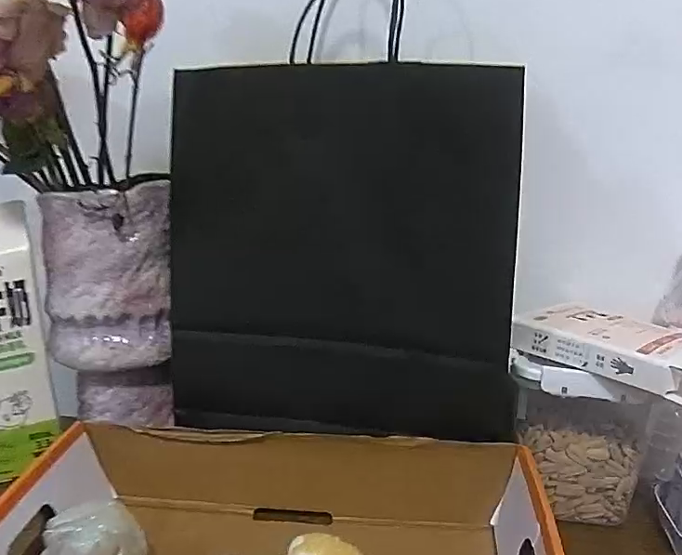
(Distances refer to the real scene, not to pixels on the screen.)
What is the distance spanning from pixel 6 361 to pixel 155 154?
8.93 inches

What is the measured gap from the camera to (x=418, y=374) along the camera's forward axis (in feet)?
1.546

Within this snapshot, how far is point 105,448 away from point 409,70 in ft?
1.128

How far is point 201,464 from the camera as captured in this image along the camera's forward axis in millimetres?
479

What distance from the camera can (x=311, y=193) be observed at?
473 mm

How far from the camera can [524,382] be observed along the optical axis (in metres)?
0.459

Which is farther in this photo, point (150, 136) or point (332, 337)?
point (150, 136)

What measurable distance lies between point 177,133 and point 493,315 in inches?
10.07

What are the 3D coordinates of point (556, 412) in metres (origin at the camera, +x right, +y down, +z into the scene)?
(0.154, 0.091, 0.469)

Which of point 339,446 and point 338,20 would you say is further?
point 338,20

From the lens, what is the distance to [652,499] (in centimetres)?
50.5

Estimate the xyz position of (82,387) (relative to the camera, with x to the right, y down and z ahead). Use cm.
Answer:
(-21.9, 8.6, 55.3)

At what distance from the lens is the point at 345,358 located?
0.485 metres

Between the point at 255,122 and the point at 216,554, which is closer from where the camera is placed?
the point at 216,554

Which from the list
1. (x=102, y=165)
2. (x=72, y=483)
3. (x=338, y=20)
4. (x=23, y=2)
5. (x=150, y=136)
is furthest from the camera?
(x=150, y=136)

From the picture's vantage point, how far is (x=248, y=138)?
478 mm

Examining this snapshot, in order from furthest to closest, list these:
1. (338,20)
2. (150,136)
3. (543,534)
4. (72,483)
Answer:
(150,136) > (338,20) > (72,483) > (543,534)

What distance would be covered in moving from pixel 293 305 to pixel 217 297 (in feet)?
0.191

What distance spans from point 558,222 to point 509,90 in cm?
16.1

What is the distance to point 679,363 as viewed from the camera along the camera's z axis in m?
0.402

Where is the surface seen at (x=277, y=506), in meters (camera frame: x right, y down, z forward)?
(-0.046, 0.165, 0.480)

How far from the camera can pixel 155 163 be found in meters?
0.620

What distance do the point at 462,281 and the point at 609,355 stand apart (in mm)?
108
